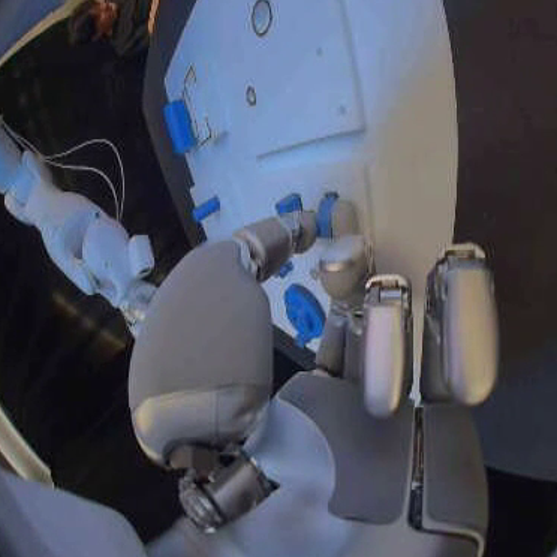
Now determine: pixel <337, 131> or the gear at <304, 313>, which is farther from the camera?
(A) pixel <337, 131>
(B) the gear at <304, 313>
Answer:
(B) the gear at <304, 313>
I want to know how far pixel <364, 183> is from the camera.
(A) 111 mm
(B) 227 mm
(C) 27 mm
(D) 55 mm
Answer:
(A) 111 mm
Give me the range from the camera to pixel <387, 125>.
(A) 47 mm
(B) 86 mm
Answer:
(B) 86 mm
